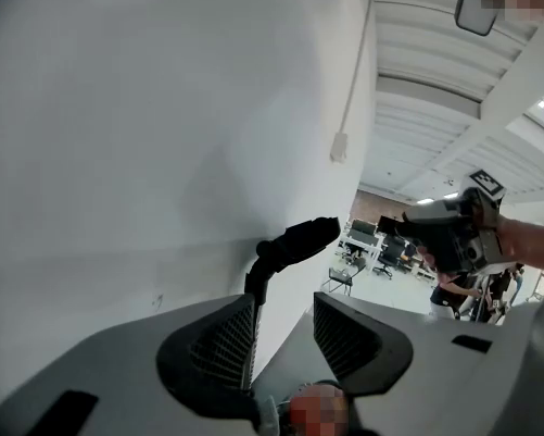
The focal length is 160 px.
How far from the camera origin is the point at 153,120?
0.371 ft

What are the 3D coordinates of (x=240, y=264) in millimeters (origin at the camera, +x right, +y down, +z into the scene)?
(-59, 87, 300)

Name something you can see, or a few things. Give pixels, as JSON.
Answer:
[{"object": "nozzle", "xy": [299, 237]}]

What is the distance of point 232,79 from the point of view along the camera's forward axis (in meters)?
0.155

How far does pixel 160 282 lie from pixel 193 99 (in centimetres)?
20.0

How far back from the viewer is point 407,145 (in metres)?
2.191

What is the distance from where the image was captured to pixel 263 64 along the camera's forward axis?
6.95 inches

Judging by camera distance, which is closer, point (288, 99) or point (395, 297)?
point (288, 99)

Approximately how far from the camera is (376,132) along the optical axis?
2329mm

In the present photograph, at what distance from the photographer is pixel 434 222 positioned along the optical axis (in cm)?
16.3

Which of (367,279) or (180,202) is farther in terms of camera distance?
(367,279)

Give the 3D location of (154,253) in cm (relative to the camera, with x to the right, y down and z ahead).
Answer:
(-12.5, 3.8, 15.5)

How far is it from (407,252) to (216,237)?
5771 mm

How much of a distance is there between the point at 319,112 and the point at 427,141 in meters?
2.865

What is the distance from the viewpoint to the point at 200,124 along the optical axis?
15.1cm

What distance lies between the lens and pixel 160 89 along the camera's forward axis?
105mm

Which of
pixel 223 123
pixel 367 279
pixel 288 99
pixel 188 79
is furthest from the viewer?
pixel 367 279

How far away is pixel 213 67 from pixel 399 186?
5820 millimetres
